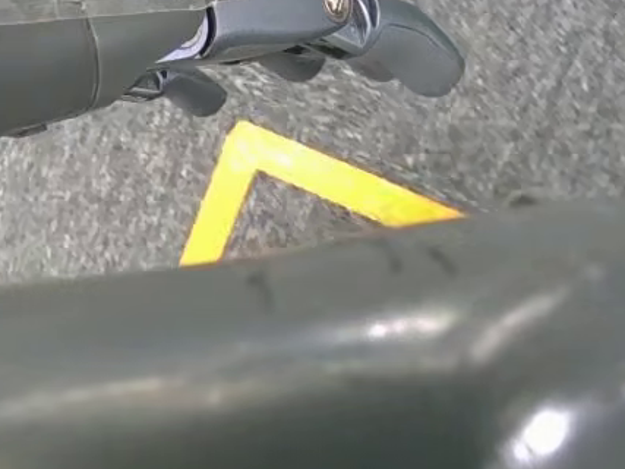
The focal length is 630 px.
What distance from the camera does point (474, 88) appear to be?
1.728 ft

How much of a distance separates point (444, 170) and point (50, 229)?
40.5 cm

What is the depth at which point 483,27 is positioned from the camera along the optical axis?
0.522 meters

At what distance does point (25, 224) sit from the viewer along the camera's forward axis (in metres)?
0.662

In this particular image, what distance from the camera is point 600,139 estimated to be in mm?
502

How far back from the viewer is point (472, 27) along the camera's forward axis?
0.525 metres

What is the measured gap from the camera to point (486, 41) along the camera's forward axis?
1.712 feet

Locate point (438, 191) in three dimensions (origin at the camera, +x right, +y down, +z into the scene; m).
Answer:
(0.107, -0.037, 0.540)

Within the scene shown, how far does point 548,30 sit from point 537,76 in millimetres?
38

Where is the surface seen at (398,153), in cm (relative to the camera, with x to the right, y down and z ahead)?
(7.5, -7.0, 54.8)

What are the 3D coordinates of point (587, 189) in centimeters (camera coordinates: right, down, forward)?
(22.0, -3.6, 50.7)

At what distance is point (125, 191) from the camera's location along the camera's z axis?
2.054 feet

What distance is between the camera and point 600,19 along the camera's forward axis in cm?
49.7

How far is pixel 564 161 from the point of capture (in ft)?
1.675

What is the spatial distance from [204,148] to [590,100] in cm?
33.9
